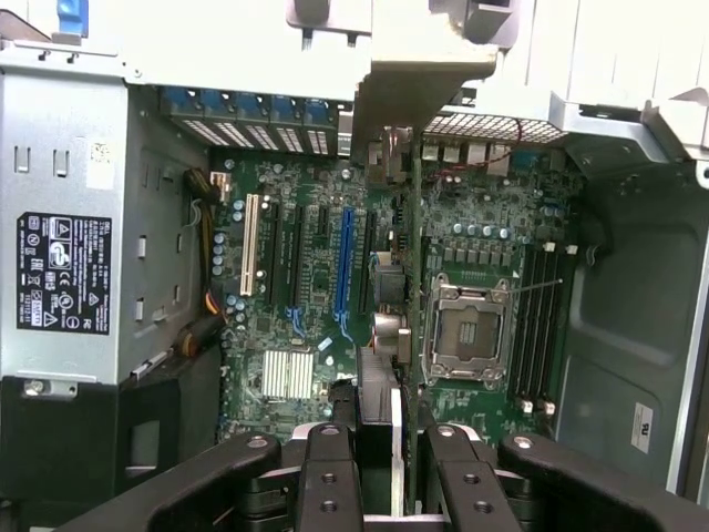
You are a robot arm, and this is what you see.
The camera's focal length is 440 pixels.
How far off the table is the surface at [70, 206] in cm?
approximately 14.1cm
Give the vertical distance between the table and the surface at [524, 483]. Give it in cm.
approximately 27.8cm
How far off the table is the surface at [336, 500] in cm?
approximately 29.6cm
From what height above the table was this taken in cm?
approximately 37.5cm
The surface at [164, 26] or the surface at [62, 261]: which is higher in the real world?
the surface at [62, 261]
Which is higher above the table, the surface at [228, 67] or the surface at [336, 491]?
the surface at [336, 491]
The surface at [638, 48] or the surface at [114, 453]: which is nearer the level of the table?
the surface at [638, 48]
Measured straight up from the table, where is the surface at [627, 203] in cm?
approximately 5.8cm
